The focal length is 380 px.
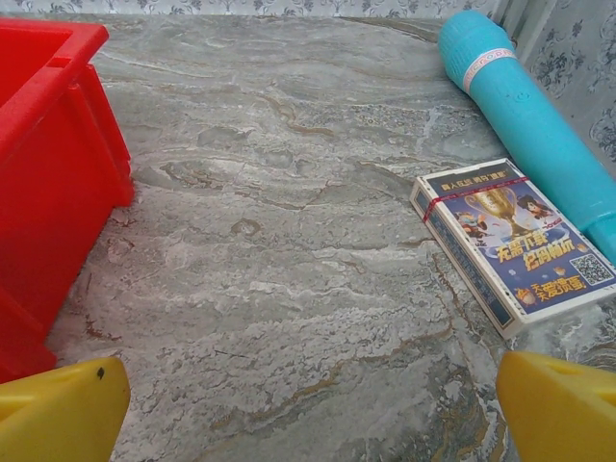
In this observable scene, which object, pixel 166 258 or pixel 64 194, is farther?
pixel 166 258

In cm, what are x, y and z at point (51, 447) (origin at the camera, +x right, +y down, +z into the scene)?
(-4.7, 4.0, 6.8)

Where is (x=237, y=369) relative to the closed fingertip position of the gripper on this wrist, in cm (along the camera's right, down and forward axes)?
(-3.0, 2.0, 5.6)

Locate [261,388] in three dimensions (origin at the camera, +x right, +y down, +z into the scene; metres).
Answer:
(-0.019, 0.061, 0.145)

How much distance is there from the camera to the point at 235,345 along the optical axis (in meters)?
0.156

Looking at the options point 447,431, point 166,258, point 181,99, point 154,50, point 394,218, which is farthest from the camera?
point 154,50

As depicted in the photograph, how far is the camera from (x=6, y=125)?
0.115 metres

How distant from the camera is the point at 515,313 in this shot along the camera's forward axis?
6.02 inches

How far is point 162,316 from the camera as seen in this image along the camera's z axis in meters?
0.162

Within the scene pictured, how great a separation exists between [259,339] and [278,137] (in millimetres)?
137

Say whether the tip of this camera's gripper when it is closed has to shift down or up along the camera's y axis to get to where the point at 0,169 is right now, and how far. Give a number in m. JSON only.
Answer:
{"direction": "up", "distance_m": 0.054}

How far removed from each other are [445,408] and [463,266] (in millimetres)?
66

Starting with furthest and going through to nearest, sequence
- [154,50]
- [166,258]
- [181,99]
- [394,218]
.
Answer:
[154,50]
[181,99]
[394,218]
[166,258]

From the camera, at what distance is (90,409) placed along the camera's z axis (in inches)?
3.13

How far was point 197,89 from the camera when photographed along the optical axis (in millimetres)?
273

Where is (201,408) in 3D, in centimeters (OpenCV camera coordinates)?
(-4.0, 6.6, 14.0)

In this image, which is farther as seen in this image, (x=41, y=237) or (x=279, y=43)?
(x=279, y=43)

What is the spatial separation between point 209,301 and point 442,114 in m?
0.210

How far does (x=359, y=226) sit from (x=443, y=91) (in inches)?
6.26

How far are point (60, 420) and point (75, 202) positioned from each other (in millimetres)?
115

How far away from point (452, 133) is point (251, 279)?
6.87 inches

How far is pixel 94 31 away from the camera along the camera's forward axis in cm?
15.5

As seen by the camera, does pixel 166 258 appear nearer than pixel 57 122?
No

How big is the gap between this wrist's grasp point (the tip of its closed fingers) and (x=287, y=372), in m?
0.061

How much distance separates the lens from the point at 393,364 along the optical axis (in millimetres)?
154

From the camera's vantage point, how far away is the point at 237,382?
0.480 ft

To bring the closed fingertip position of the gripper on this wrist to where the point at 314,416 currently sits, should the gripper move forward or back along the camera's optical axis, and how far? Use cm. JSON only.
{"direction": "forward", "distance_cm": 4.7}
